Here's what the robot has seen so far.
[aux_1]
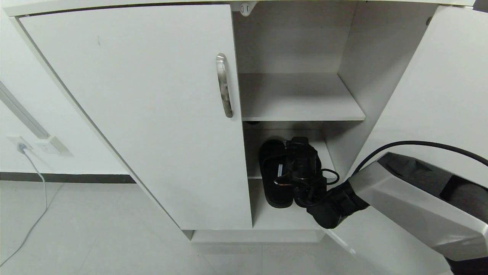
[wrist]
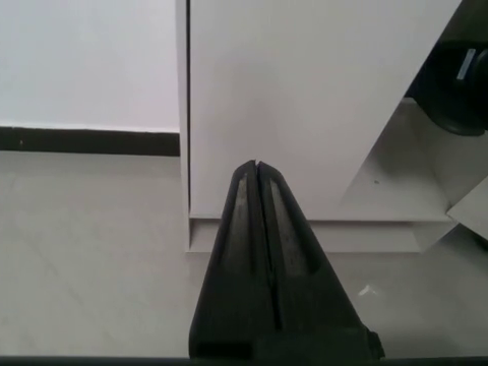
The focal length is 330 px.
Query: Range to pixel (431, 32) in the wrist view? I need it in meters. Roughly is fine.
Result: 0.28 metres.
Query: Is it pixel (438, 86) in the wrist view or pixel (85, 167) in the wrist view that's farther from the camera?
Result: Pixel (85, 167) in the wrist view.
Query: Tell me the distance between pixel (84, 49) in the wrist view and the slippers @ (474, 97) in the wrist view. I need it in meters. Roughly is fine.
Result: 0.51 metres.
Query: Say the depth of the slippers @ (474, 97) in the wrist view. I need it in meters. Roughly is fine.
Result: 0.33 metres.
